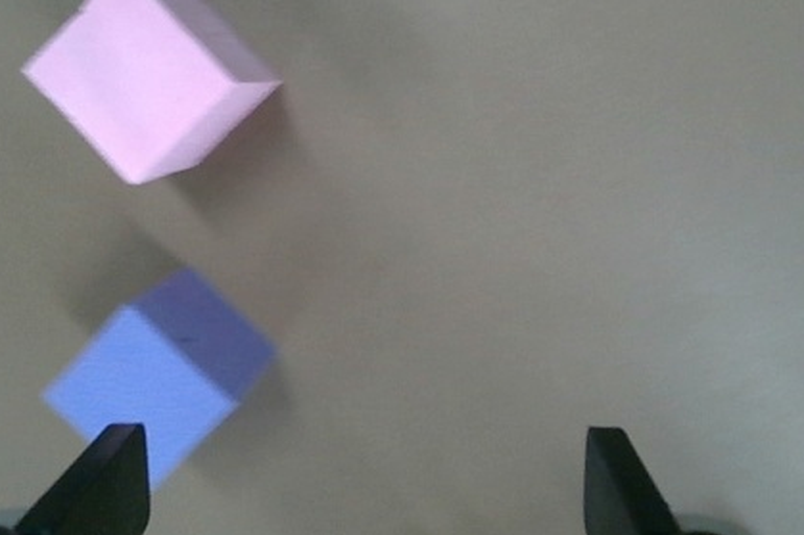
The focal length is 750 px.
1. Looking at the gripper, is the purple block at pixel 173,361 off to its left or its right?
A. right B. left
B.
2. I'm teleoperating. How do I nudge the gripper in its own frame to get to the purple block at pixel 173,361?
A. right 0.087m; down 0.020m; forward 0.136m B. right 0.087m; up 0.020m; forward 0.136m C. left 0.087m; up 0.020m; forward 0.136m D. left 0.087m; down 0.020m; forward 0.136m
D.
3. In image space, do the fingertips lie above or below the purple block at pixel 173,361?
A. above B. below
B.
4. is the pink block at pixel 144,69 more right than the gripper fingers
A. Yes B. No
B.
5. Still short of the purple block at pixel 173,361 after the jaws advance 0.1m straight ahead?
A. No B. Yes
B.
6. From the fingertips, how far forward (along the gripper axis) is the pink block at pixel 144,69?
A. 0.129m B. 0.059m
A.
